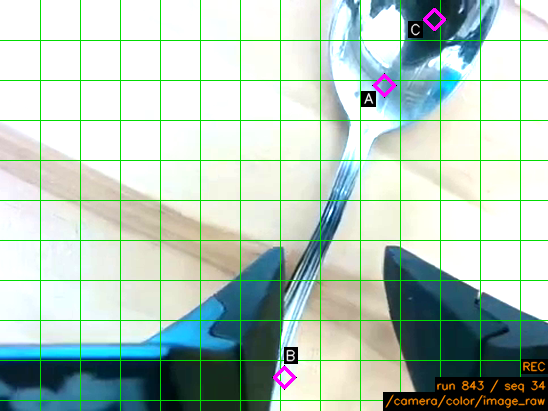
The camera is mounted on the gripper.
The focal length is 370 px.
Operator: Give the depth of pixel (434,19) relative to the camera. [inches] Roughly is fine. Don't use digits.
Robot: four inches
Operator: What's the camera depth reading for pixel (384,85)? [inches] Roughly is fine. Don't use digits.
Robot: four inches
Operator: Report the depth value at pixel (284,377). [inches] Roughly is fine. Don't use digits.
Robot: five inches
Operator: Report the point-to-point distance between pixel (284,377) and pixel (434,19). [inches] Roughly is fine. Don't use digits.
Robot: five inches
